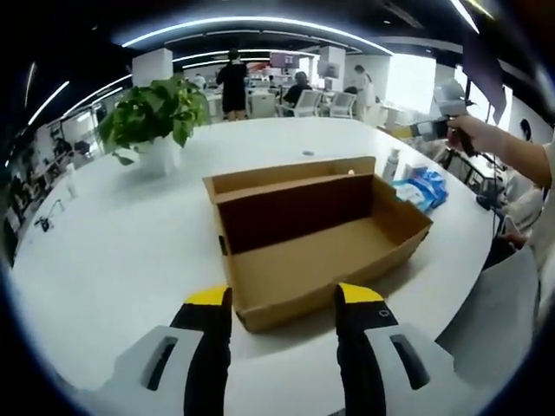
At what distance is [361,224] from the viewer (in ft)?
1.103

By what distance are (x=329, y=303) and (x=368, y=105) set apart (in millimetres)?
3869

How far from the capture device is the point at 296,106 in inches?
91.07

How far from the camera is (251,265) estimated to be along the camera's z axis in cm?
25.9

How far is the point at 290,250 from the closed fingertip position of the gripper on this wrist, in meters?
0.161

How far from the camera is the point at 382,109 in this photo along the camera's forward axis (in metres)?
3.626

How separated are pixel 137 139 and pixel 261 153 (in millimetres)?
389

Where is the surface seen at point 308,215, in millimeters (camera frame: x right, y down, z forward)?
(41, 15, 309)

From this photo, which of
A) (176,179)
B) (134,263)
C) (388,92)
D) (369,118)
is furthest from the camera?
(388,92)

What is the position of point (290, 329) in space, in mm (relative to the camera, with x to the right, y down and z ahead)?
(7, 152, 189)

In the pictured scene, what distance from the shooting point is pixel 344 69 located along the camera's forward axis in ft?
15.475

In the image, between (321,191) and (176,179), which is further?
(176,179)

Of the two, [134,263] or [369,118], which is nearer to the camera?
[134,263]

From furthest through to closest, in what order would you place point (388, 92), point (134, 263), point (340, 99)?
point (388, 92), point (340, 99), point (134, 263)

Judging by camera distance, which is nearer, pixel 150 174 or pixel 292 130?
pixel 150 174

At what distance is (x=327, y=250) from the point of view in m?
0.288

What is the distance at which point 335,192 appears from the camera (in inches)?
12.05

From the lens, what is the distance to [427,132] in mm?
251

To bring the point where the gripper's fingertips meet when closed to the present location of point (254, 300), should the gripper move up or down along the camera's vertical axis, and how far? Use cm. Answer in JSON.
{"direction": "down", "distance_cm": 7.3}

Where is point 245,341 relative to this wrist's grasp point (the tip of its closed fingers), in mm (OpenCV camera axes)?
(-44, 111, 49)

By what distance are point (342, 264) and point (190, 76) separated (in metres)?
6.776

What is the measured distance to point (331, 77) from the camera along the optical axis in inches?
120.20

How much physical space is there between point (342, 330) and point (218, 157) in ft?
1.926

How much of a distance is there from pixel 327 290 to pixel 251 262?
0.139 meters

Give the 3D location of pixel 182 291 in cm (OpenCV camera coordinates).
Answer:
(-14.7, 12.3, 21.5)

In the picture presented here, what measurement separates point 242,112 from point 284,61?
1361mm

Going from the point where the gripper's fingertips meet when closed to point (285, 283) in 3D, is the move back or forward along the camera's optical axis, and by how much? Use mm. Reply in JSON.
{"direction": "forward", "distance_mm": 114}
